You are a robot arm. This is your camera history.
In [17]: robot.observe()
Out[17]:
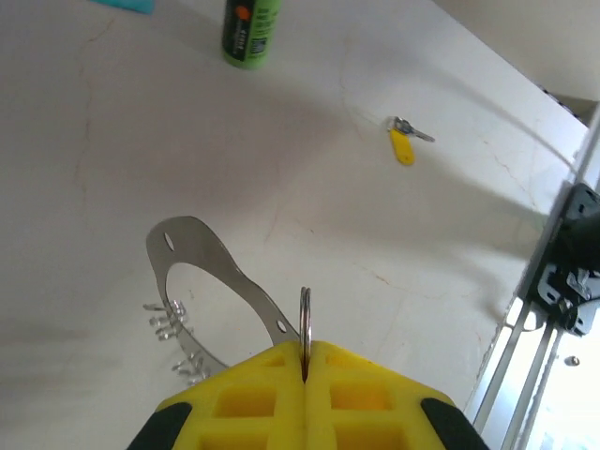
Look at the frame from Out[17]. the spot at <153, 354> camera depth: 0.255 meters
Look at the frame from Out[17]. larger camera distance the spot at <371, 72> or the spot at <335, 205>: The spot at <371, 72>
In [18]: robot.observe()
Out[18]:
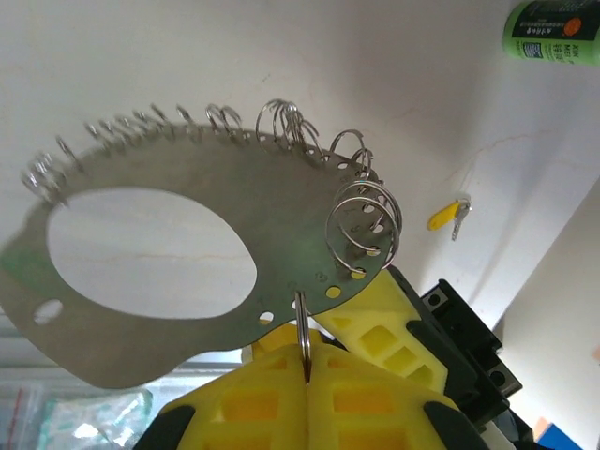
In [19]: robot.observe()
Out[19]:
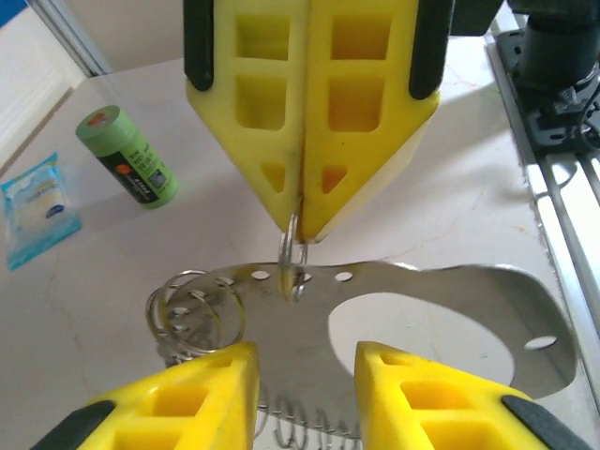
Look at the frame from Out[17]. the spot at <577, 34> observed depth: 0.543 meters
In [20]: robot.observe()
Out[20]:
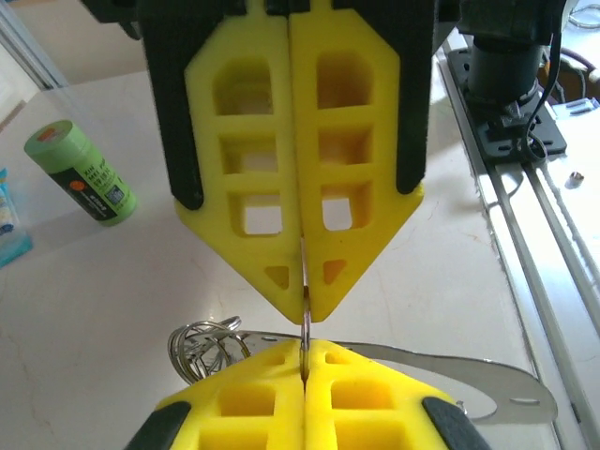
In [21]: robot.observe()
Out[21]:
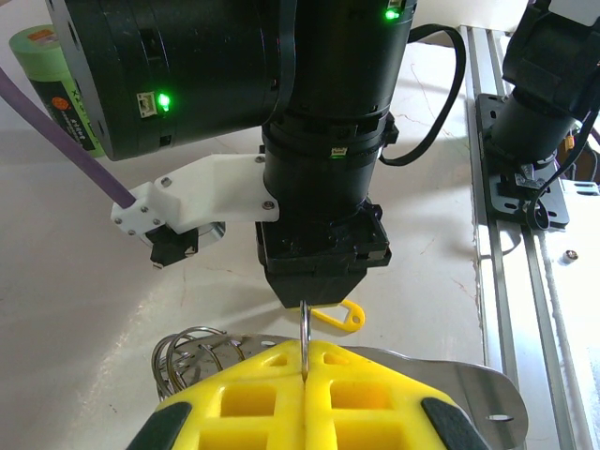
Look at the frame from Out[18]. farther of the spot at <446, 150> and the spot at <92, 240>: The spot at <446, 150>
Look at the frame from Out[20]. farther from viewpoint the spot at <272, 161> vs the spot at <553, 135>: The spot at <553, 135>
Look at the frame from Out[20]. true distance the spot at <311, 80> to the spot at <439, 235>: 0.267 meters
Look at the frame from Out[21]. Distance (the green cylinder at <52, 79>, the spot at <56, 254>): 0.143 meters
